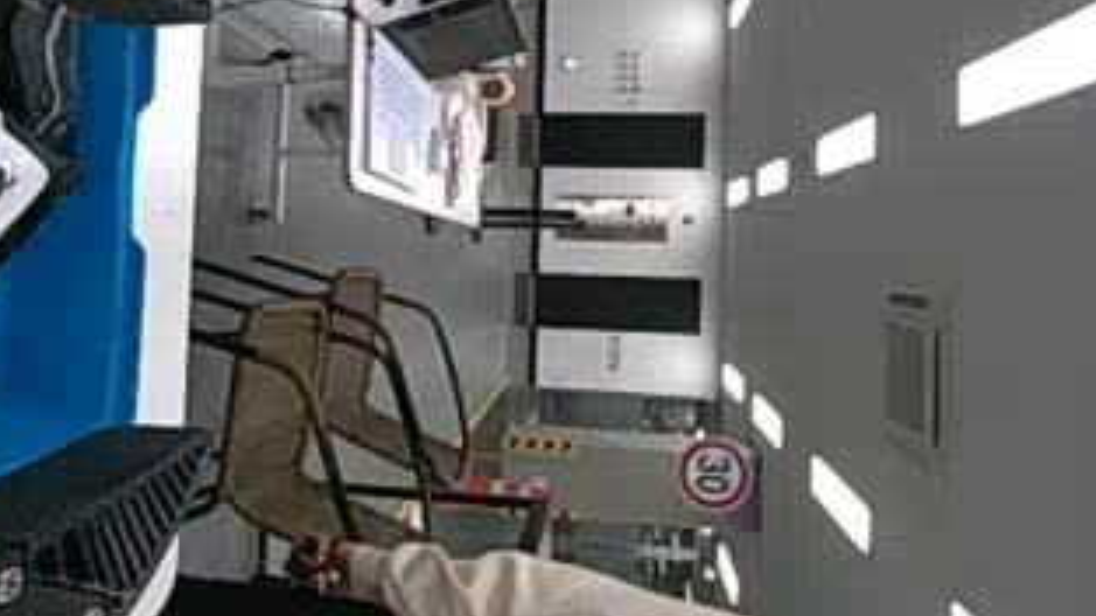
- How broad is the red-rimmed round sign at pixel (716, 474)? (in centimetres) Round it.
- 47 centimetres wide.
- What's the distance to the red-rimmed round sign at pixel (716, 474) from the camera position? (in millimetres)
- Roughly 4708 millimetres from the viewpoint.
